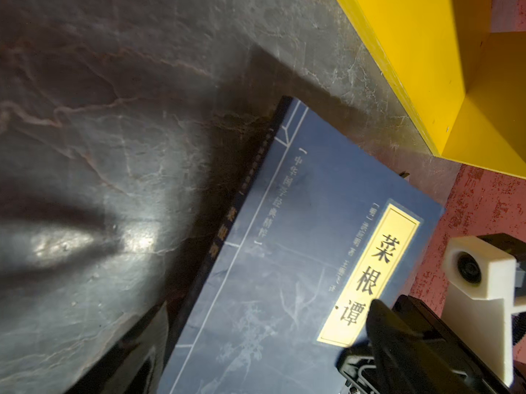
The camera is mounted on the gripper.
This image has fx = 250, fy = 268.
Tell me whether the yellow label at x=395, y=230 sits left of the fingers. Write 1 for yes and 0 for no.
0
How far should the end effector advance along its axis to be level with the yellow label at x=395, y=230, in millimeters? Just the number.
67
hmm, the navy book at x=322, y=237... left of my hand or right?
right
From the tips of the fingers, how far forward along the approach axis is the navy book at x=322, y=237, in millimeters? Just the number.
45
